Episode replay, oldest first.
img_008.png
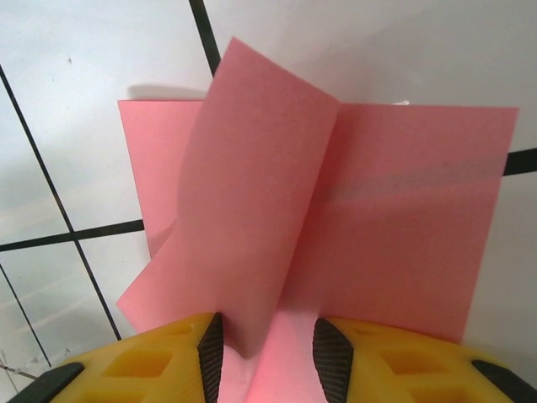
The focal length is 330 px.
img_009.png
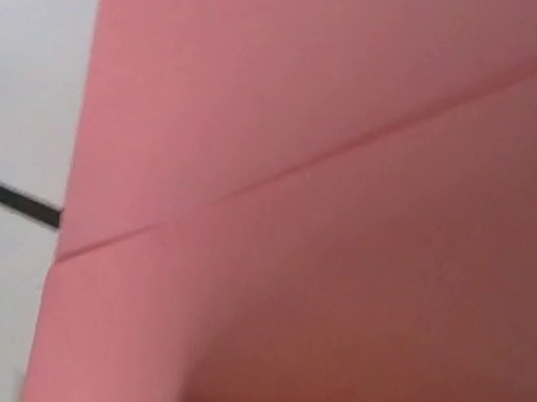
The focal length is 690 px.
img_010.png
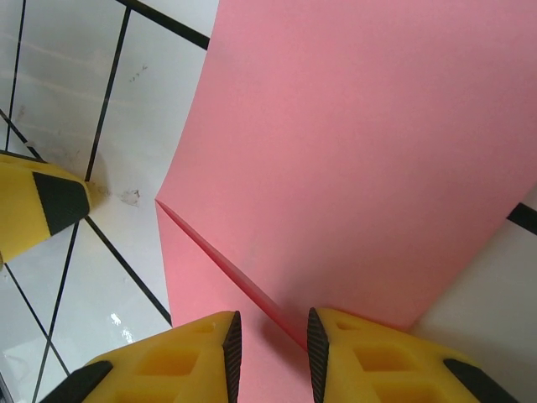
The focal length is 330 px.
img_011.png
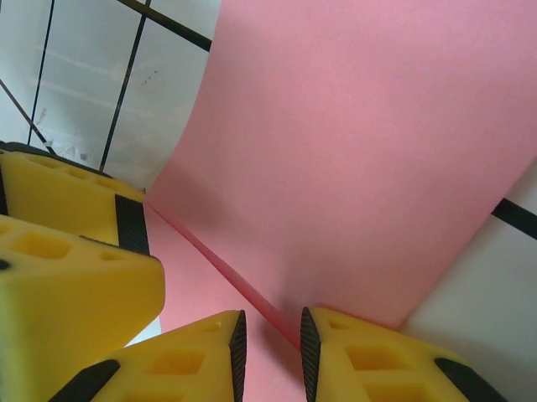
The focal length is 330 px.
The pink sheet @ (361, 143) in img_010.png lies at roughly 0.08 metres from the camera.
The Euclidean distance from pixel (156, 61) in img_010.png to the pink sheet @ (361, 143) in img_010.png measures 0.09 metres.
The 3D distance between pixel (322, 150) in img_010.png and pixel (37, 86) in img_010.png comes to 0.18 metres.
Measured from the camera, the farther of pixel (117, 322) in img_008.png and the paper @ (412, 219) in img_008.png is pixel (117, 322) in img_008.png.
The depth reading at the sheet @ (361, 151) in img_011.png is 0.08 metres.
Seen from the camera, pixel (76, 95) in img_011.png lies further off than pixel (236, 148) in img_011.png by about 0.08 metres.
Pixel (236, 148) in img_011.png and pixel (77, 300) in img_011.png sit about 0.06 metres from each other.
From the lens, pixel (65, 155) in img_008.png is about 0.12 metres away.
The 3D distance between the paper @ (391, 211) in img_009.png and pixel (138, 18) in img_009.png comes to 0.04 metres.
